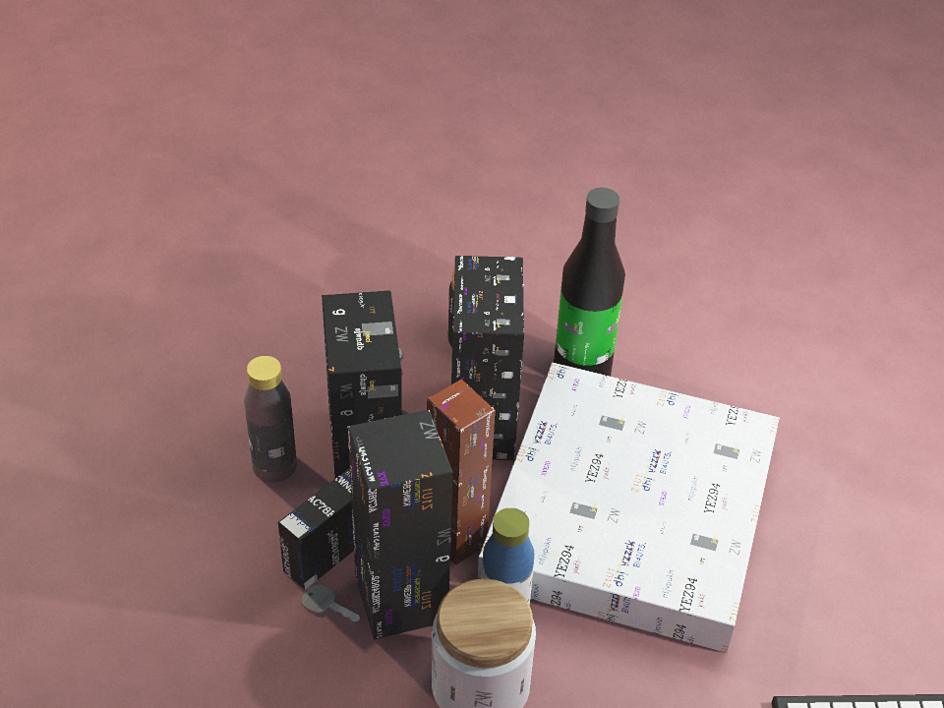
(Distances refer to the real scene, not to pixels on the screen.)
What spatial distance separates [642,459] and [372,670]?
0.320 metres

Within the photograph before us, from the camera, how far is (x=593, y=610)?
4.151 feet

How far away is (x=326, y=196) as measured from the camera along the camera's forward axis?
65.32 inches

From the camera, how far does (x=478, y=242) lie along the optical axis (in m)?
1.611

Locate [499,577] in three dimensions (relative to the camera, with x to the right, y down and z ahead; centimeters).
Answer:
(2.2, 18.6, 119.2)

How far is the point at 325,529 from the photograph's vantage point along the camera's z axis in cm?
125.3

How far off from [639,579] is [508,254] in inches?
18.81

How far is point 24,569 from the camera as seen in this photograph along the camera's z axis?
1.289 m

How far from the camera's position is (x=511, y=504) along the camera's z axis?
1.301 meters

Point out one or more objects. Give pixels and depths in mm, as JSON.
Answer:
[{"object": "box", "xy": [360, 365], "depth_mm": 1258}]

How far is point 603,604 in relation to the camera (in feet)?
4.116

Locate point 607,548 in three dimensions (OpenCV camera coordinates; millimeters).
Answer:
(120, 172, 1271)

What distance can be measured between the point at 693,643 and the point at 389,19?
100.8 cm

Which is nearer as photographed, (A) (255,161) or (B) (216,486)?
(B) (216,486)

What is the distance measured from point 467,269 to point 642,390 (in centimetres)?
22.0

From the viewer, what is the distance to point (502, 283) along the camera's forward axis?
131.1 centimetres

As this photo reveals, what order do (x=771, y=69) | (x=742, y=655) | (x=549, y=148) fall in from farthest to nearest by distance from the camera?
(x=771, y=69) → (x=549, y=148) → (x=742, y=655)

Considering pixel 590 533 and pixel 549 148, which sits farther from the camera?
pixel 549 148
